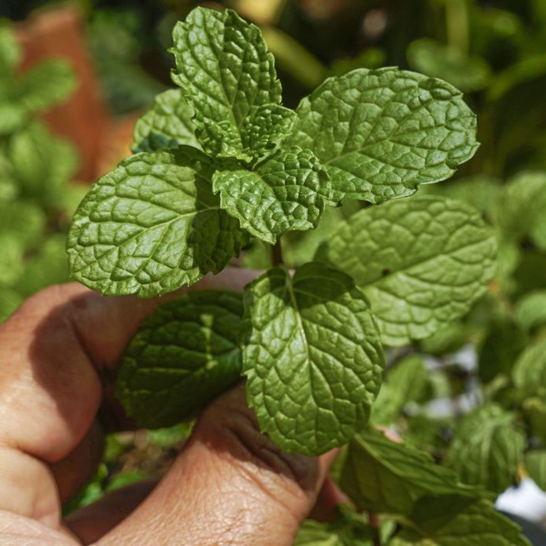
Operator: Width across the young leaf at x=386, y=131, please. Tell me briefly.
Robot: 2.2 centimeters or so.
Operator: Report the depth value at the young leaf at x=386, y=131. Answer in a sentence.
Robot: Its depth is about 19.9 centimeters.
